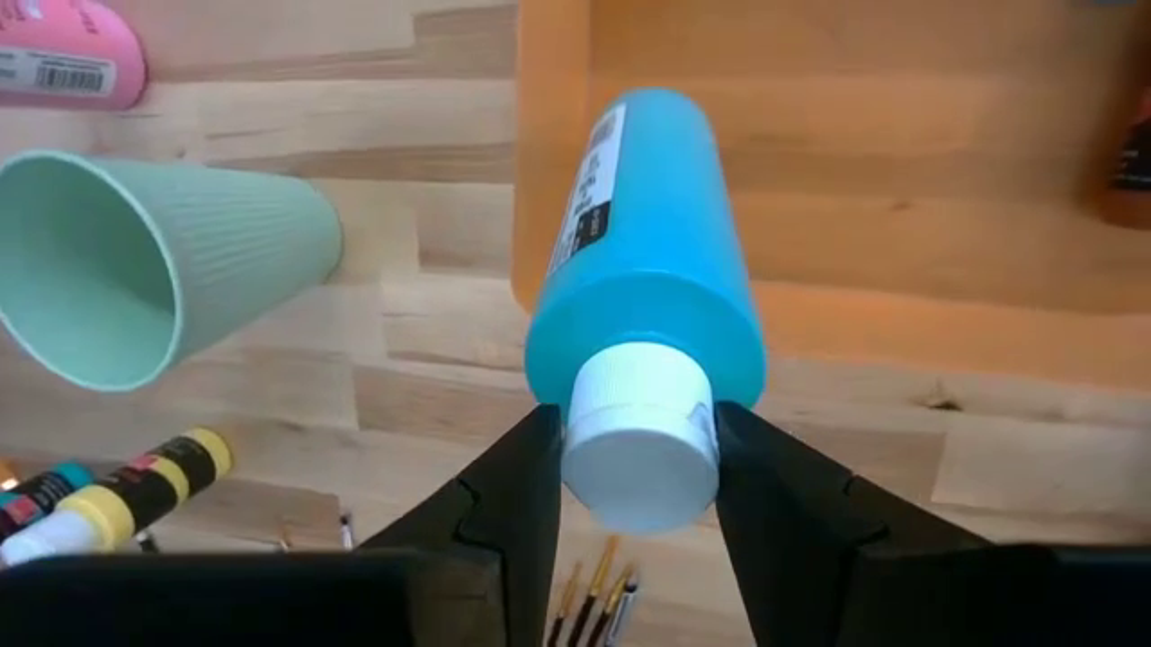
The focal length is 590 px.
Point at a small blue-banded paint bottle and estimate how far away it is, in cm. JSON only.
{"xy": [33, 496], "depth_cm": 34.7}
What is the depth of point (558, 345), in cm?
11.4
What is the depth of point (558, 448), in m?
0.090
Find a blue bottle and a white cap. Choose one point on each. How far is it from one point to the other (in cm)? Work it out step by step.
Blue bottle: pixel (644, 349), depth ≈ 10.5 cm
White cap: pixel (641, 455), depth ≈ 9.4 cm
Offset across the image ≈ 1.7 cm
Depth offset = 10.5 − 9.4 = 1.1 cm
Total distance = √(offset across the image² + depth offset²) = √(1.7² + 1.1²) = 2.0 cm
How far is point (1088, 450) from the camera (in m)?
0.244
